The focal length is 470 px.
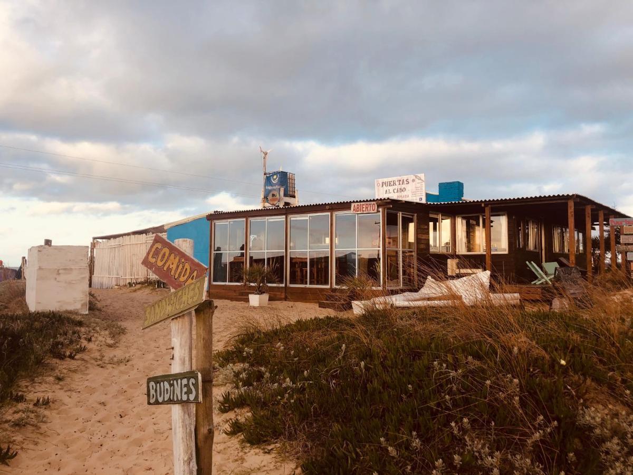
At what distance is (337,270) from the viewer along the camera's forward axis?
1447 cm

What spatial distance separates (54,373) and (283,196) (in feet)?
43.8

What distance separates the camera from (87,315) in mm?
11180

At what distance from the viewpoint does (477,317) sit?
5.44 meters

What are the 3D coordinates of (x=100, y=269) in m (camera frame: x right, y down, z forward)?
(-11.85, 1.78, 25.83)

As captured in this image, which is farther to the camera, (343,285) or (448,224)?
(448,224)

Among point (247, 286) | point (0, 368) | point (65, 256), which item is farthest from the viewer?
point (247, 286)

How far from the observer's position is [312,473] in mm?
3668

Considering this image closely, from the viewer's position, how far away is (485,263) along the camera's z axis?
16547 mm

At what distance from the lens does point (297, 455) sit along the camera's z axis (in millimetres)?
4121

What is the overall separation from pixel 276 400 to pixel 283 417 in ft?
1.49

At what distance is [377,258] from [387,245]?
640mm

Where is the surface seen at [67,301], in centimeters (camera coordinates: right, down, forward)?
(-587, 150, 1110)

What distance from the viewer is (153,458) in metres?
4.78

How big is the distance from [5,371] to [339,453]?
5137 millimetres

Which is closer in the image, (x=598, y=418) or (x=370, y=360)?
(x=598, y=418)

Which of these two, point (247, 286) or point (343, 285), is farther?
point (247, 286)

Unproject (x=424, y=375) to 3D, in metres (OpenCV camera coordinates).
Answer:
(1.03, 1.32, 4.49)

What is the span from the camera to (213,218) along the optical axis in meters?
17.6

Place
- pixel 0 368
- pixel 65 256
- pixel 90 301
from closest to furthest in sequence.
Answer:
1. pixel 0 368
2. pixel 65 256
3. pixel 90 301

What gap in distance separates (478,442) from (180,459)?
2165 millimetres

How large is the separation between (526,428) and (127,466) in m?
3.73

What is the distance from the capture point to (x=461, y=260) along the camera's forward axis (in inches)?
621
